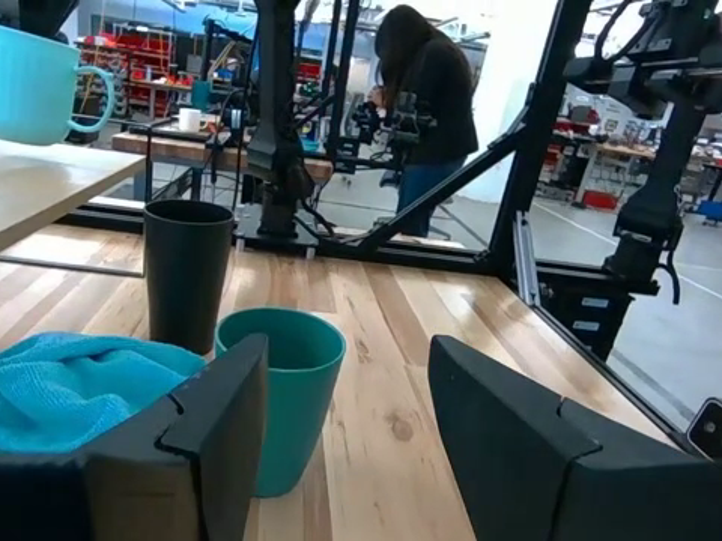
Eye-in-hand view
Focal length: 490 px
The three-part move needed to put the fingertips on the cups is 3 cm to the left, 10 cm down and 13 cm forward.
